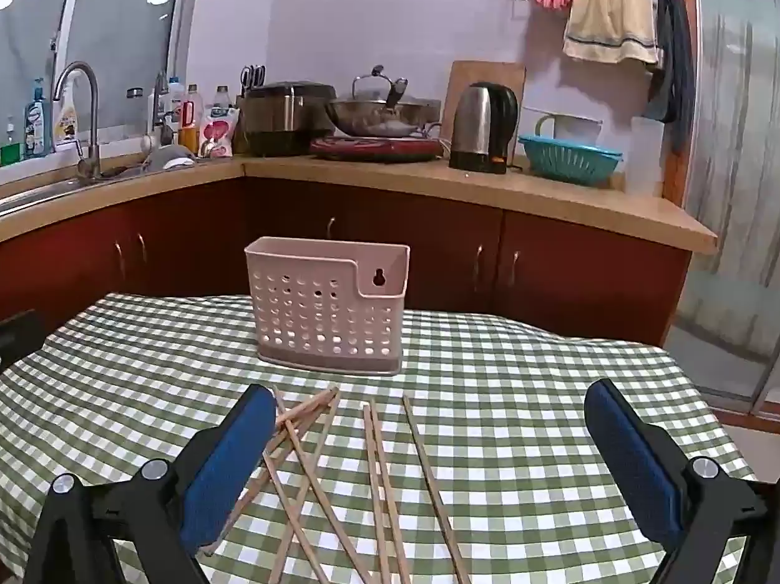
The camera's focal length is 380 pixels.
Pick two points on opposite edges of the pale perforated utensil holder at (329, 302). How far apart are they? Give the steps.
True size ~ 15.7 cm
Edge pixels: (319, 369), (328, 240)
Size in pixels = sqrt((328 - 319)**2 + (369 - 240)**2) = 129 px
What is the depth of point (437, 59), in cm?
118.6
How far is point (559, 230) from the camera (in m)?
0.676
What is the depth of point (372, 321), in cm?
42.3
